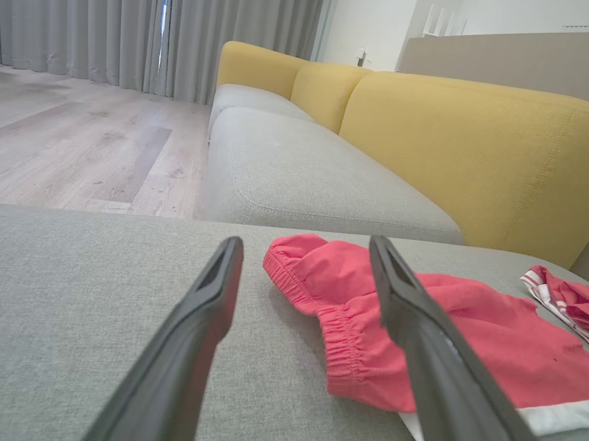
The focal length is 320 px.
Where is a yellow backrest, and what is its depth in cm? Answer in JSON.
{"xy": [513, 153], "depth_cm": 70.4}
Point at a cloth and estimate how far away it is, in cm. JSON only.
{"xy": [556, 384], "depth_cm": 24.2}
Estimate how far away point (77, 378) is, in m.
0.173
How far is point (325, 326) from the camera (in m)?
0.204
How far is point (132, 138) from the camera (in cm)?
175.5
